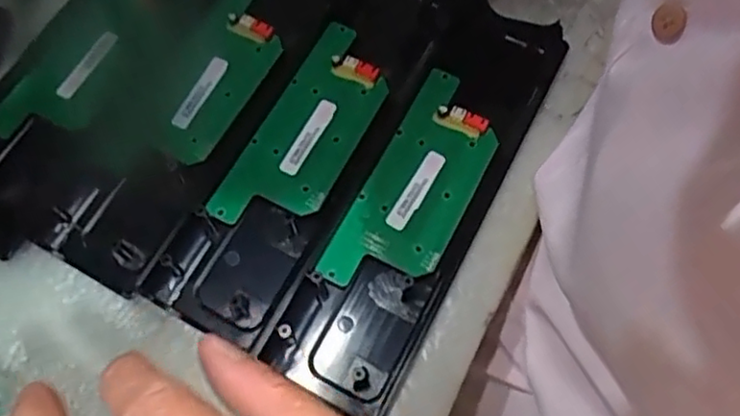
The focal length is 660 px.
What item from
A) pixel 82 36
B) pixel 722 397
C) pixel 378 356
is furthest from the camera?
pixel 82 36

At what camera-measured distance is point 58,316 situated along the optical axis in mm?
343

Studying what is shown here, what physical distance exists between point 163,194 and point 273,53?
105 mm

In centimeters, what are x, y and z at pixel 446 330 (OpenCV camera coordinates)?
(3.9, 6.2, 34.0)

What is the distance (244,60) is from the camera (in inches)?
15.19

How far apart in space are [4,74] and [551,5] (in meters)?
0.34

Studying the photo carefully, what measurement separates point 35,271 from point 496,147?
258mm

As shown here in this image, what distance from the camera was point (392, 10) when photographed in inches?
15.63

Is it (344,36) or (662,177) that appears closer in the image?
(662,177)

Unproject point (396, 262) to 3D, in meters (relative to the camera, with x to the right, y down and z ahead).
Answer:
(0.014, 0.028, 0.342)

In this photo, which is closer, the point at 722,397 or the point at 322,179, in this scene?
the point at 722,397

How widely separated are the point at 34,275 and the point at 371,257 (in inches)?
7.09

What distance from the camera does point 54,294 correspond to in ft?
1.14

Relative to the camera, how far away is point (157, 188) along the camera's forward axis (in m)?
0.35

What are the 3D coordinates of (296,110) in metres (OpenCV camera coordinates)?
(-0.042, -0.056, 0.373)

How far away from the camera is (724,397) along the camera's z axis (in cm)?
17.1

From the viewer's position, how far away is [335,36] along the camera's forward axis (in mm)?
392

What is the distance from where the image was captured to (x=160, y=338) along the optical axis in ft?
1.12

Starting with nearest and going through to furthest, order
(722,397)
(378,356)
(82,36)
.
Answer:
(722,397) < (378,356) < (82,36)

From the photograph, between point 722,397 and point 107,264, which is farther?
point 107,264

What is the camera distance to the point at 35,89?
1.238ft

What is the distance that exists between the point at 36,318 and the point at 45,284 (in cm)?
1.8

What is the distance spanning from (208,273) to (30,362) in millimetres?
99
